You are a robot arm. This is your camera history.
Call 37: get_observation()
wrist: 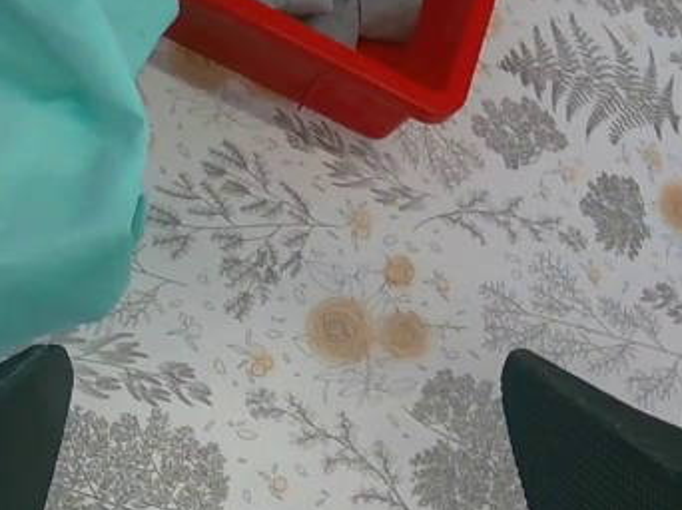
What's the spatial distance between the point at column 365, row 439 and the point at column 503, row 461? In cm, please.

8.9 cm.

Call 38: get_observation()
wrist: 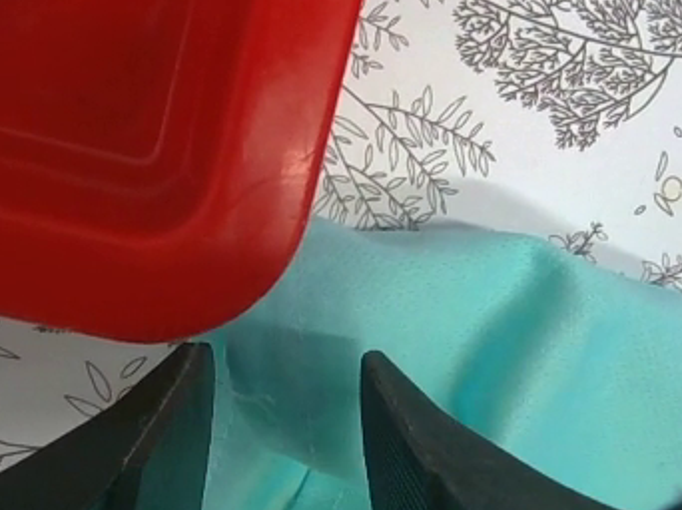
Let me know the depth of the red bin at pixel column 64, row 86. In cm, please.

16.0 cm.

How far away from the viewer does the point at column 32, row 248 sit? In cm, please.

9.1 cm.

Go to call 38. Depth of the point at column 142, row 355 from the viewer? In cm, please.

17.4 cm.

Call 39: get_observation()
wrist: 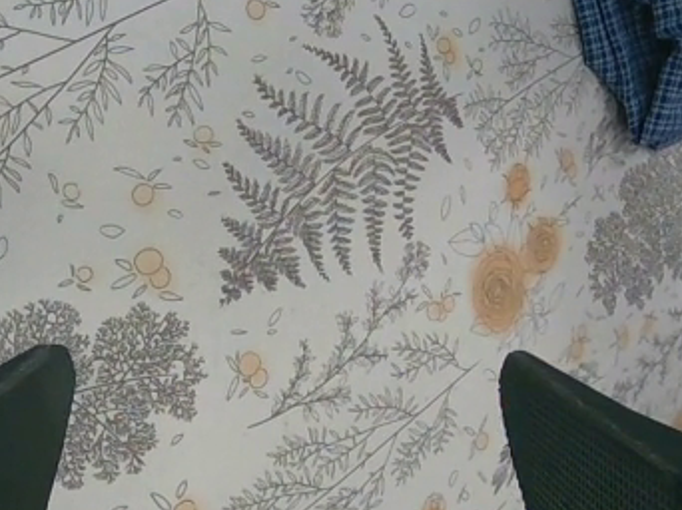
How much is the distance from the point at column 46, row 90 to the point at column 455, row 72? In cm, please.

20.0 cm.

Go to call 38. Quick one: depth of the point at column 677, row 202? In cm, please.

19.9 cm.

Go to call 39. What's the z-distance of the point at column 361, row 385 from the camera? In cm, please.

34.6 cm.

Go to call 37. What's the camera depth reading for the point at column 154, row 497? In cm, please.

38.7 cm.

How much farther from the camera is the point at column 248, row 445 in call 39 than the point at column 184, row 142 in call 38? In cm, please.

14.5 cm.

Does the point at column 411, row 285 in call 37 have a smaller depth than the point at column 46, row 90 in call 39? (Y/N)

N.

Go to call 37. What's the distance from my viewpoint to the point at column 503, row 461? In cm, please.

46.7 cm.

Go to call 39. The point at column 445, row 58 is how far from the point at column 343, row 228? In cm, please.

10.2 cm.

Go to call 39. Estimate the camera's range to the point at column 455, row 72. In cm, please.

38.0 cm.

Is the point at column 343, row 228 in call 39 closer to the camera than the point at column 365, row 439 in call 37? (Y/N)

Y.

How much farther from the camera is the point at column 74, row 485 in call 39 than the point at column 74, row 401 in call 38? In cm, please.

9.0 cm.

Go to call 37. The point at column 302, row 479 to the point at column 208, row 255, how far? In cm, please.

13.2 cm.

